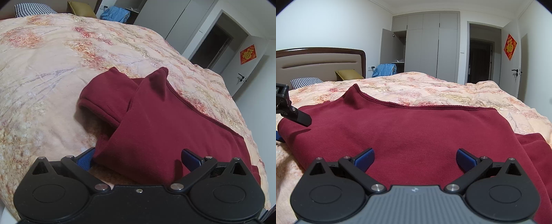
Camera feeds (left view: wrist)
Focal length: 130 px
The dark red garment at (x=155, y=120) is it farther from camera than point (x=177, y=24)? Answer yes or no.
No.

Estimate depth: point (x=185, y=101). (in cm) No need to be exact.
Roughly 32 centimeters.

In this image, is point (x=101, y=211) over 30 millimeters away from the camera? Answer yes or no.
Yes.

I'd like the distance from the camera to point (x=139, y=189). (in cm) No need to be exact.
Roughly 6 centimeters.

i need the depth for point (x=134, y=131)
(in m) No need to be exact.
Roughly 0.14 meters.

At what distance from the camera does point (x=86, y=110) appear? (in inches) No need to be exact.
Roughly 7 inches.

